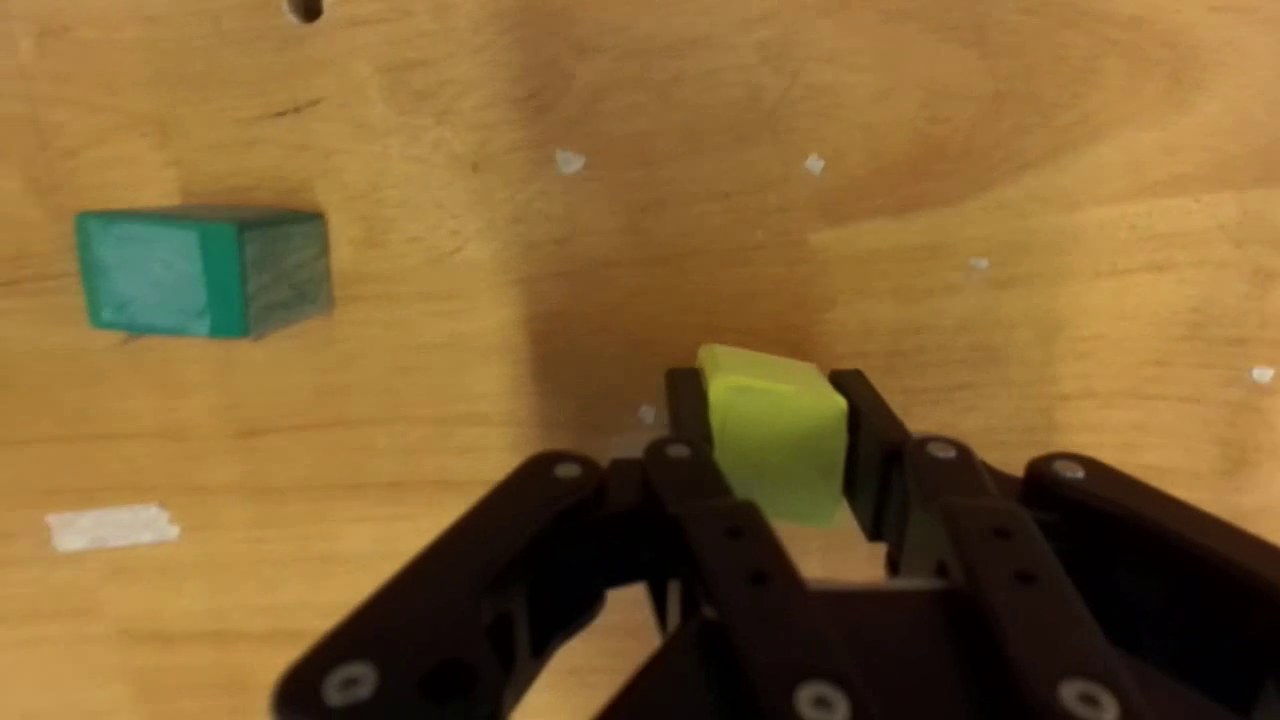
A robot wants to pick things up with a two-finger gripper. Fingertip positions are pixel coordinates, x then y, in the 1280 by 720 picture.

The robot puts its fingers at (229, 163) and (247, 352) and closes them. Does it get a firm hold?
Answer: Yes

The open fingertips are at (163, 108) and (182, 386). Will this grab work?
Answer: Yes

